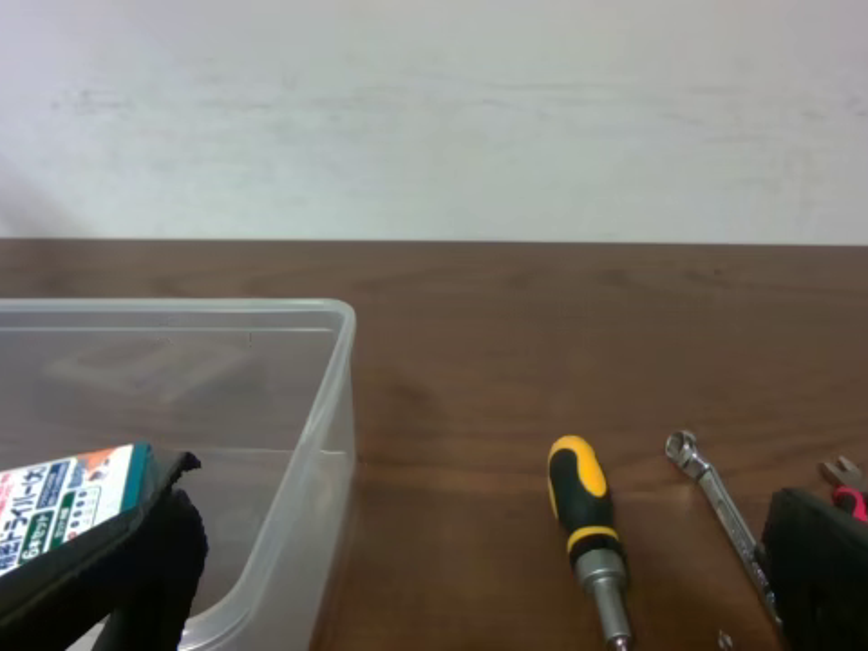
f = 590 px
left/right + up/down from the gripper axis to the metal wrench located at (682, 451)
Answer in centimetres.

It's 11.7 centimetres right and 13.7 centimetres down in the gripper's frame.

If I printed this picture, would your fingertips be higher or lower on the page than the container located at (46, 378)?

The fingertips are lower in the picture.

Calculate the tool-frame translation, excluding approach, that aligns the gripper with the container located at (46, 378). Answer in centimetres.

To line the gripper up with the container located at (46, 378) in its own frame, it should move 23.3 centimetres left and 8.6 centimetres down.

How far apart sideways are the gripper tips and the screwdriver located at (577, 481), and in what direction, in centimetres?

From here, 4.8 centimetres right.

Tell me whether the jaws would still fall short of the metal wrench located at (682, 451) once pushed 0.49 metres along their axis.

No

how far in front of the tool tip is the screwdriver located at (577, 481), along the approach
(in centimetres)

15.9 centimetres ahead.

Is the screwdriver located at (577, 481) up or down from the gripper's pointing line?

To aim directly at the screwdriver located at (577, 481), the end effector must shift, in its own frame, down.

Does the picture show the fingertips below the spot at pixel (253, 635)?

No.

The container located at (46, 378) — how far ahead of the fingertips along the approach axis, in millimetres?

Around 198 millimetres forward.

